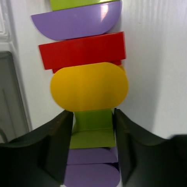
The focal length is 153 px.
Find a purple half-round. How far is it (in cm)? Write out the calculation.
Location: (77, 23)
Opposite edges: (37, 28), (119, 16)
Size in the image = √((119 - 37)² + (28 - 16)²) = 83 px
Real size ≈ 5.8 cm
Depth = focal length · real size / size in the image = 153 · 5.8 / 83 = 10.7 cm
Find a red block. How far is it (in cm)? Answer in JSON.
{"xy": [83, 51], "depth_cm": 11.1}
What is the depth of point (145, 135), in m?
0.083
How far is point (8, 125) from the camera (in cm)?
17.9
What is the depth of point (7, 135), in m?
0.184
